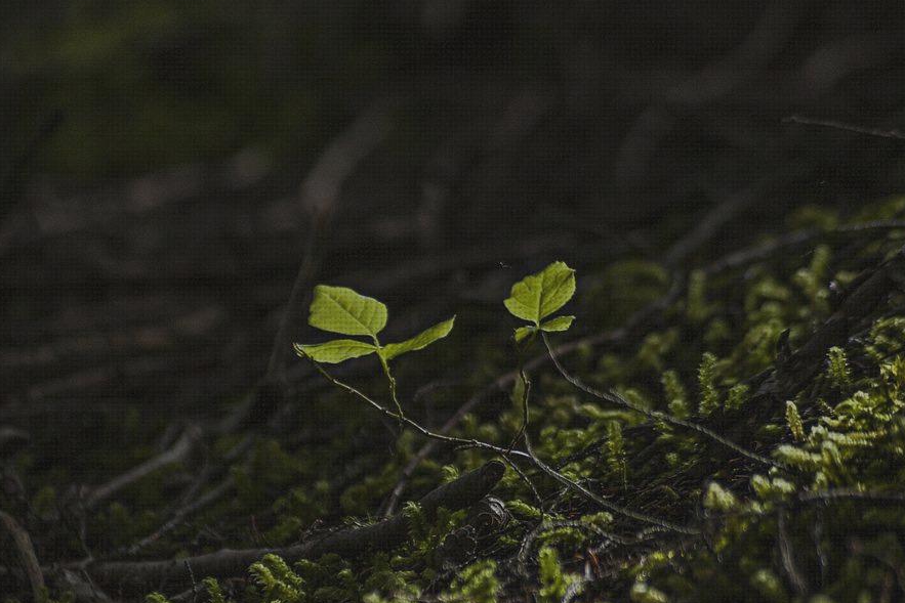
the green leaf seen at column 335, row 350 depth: 11.6 in
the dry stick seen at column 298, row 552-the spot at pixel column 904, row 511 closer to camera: The spot at pixel column 904, row 511
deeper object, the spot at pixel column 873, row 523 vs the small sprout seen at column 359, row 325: The small sprout seen at column 359, row 325
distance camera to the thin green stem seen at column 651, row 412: 12.1 in
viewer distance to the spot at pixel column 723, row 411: 12.1 in
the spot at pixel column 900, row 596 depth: 8.6 in
